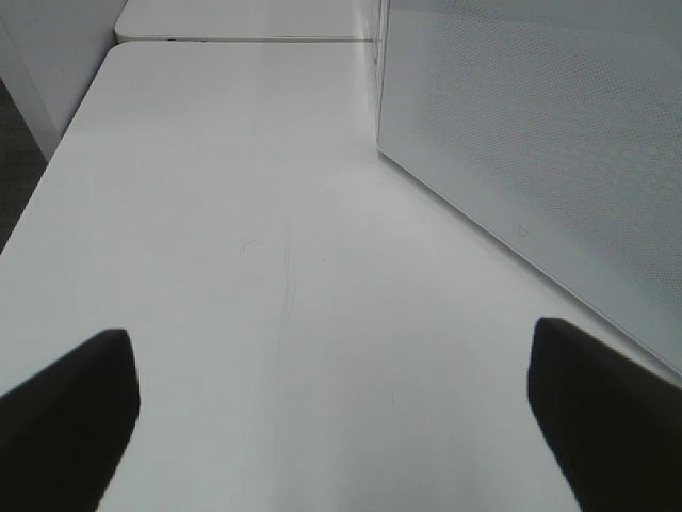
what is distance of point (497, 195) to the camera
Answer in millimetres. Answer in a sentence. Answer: Point (497, 195) appears at a camera distance of 429 millimeters.
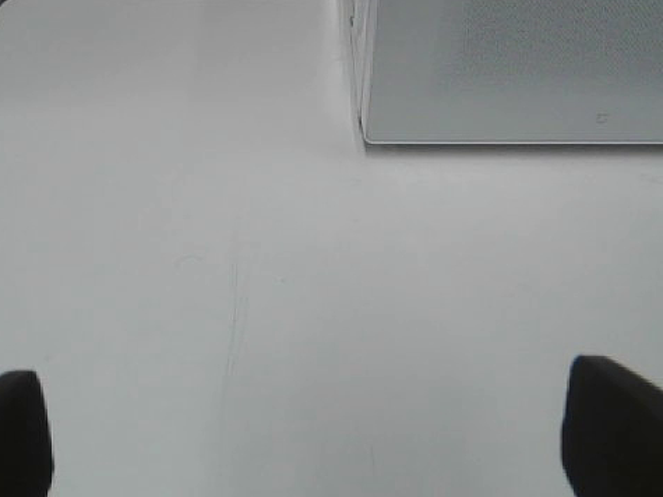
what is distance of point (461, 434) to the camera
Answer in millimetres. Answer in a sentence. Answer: Point (461, 434) appears at a camera distance of 381 millimeters.
